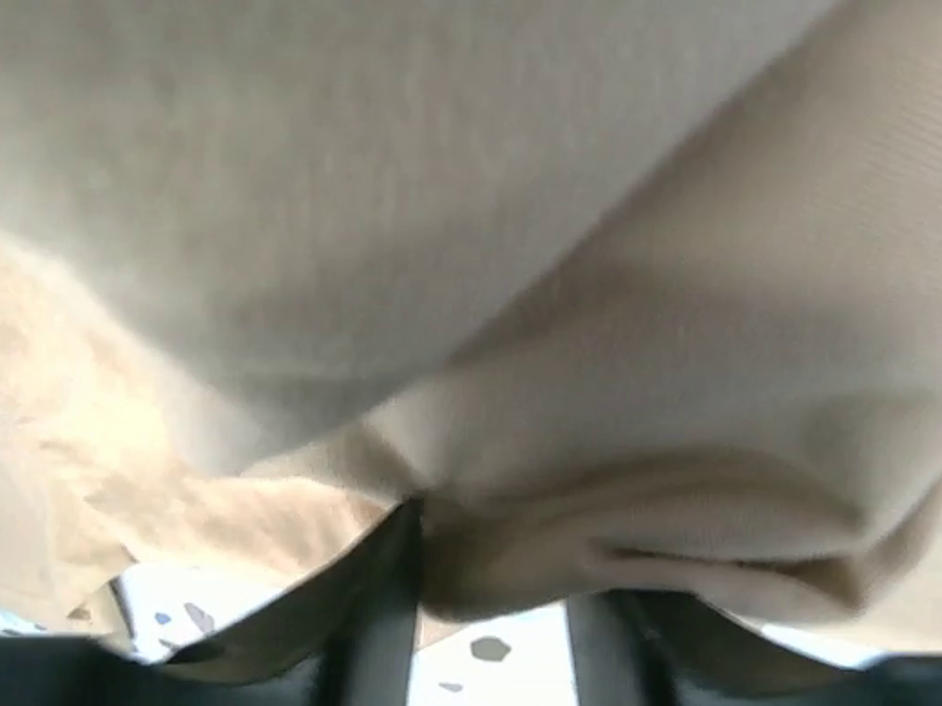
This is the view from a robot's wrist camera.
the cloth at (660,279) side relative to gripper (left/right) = right
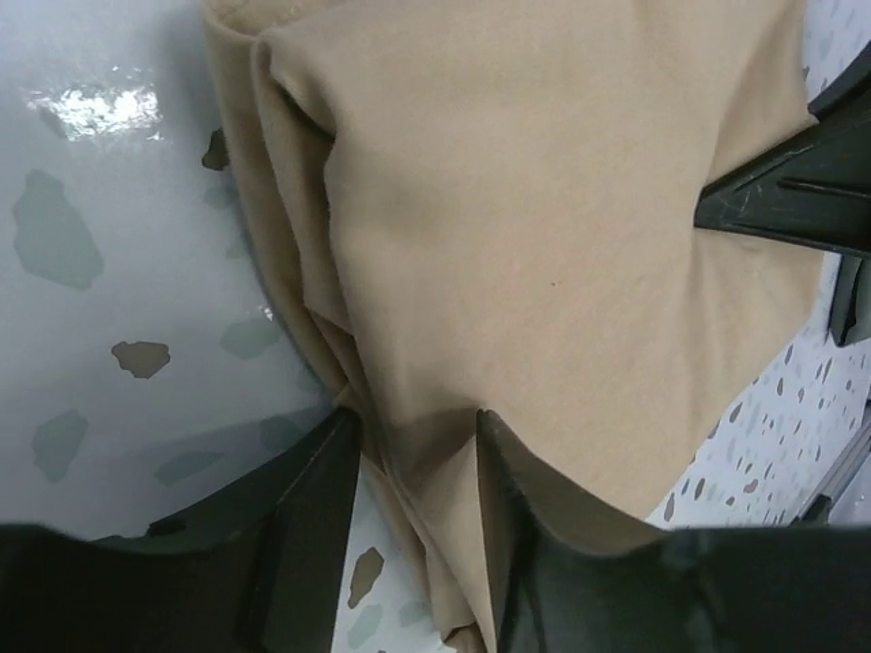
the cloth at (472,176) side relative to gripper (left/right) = right
